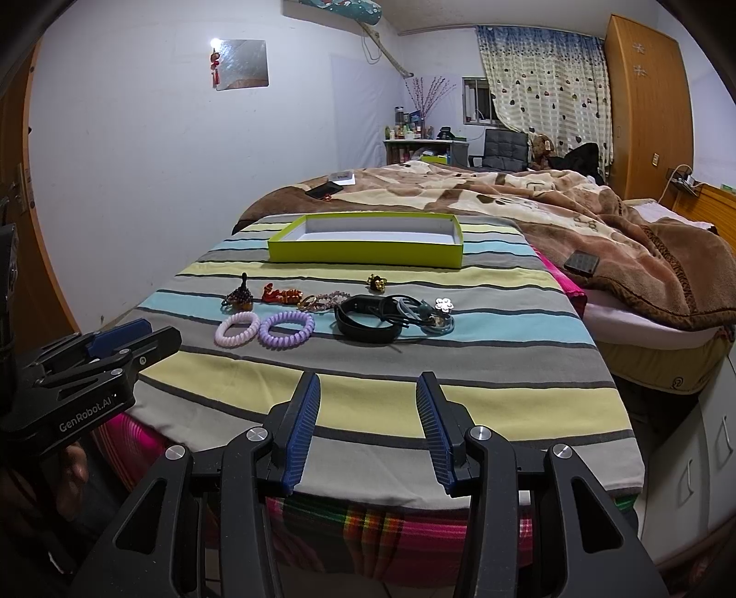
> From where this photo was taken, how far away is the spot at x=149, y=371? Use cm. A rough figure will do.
Roughly 22cm from the viewpoint.
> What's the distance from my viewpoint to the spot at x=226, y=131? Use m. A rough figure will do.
The camera is 1.32m from the spot at x=226, y=131.
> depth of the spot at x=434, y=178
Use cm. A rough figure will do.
Around 121cm.
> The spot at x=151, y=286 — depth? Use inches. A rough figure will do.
It's about 51in away.
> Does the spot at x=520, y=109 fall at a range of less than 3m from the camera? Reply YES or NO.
YES.
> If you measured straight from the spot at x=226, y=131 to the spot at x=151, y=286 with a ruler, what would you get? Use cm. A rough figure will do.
The distance is about 103cm.
